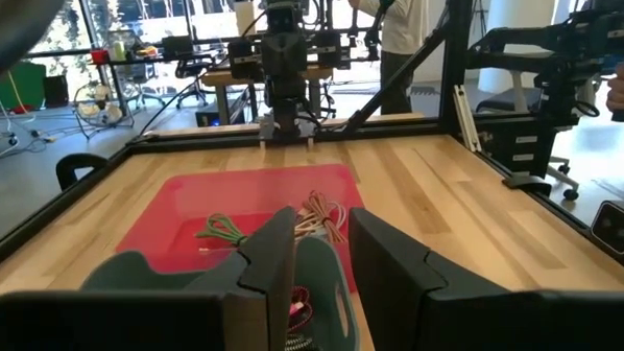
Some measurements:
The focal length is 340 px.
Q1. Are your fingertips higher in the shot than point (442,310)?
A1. Yes.

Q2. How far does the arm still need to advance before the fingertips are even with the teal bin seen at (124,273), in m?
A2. 0.158 m.

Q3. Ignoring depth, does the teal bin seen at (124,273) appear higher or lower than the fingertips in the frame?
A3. Lower.

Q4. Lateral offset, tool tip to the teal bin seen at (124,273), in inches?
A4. 6.4 in left.

